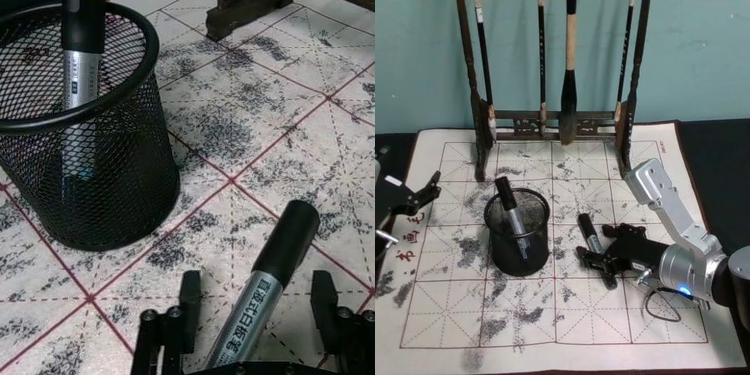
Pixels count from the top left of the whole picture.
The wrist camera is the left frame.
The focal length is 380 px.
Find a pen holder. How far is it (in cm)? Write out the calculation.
Pixel: (116, 187)
Endpoints: (37, 9), (73, 246)
Span in pixels = √((73 - 37)² + (246 - 9)²) = 240 px
Physical span ≈ 12.0 cm
Distance = focal length · physical span / span in pixels = 380 · 12.0 / 240 = 19.0 cm
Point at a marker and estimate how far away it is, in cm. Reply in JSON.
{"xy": [264, 274], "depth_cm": 17.9}
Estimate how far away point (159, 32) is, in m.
0.34
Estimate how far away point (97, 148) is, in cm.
15.1
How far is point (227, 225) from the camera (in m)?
0.21
